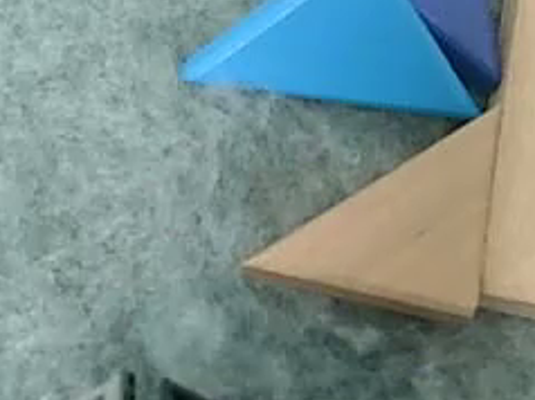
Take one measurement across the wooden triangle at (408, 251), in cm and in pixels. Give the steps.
Real size ≈ 2.3 cm
Edges: (368, 186), (450, 318)
Size in pixels = √((450 - 368)² + (318 - 186)²) = 155 px
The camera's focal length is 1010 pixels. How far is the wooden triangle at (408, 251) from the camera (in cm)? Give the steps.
Depth = focal length · real size / size in pixels = 1010 · 2.3 / 155 = 15.0 cm
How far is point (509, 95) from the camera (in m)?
0.158
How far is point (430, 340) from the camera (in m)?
0.152
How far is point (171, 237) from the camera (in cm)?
15.1
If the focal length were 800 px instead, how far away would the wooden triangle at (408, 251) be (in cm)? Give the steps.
Depth = focal length · real size / size in pixels = 800 · 2.3 / 155 = 11.9 cm
